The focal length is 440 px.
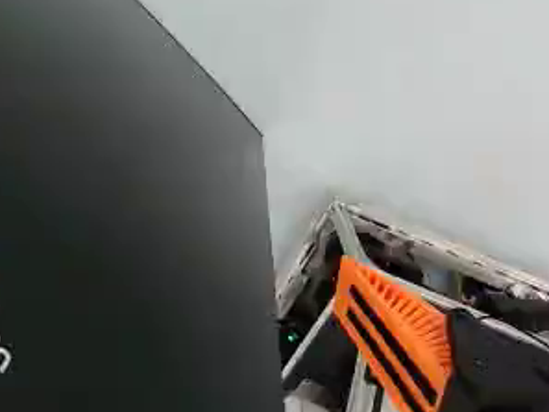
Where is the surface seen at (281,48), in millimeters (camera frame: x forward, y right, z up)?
(807, 11, 286)

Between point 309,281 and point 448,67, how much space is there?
477 mm

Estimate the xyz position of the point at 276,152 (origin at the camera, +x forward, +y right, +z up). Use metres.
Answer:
(0.896, 0.000, 0.108)

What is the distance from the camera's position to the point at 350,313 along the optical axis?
183mm

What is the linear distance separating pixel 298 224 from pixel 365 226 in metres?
0.135

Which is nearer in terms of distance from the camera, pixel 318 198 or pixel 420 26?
pixel 420 26

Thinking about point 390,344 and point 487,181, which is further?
point 487,181

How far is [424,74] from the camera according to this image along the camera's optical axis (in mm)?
842

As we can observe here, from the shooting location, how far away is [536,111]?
0.880 metres

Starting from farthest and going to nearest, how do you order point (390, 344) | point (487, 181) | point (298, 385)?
point (487, 181)
point (298, 385)
point (390, 344)

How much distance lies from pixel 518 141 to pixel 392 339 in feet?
2.805

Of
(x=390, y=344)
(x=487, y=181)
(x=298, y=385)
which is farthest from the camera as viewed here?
(x=487, y=181)

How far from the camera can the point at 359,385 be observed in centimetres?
56.5

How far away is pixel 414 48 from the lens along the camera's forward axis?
32.34 inches

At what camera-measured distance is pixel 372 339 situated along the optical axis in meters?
0.171

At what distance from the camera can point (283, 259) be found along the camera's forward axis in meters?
1.004

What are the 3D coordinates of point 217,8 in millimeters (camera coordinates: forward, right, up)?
(768, -101, 357)

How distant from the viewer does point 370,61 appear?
828 mm

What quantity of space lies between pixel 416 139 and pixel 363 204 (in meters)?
0.156

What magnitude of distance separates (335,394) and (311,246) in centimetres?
29.4

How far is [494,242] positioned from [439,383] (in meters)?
0.927

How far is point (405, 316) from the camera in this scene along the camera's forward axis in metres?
0.155

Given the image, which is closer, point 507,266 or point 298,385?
point 298,385
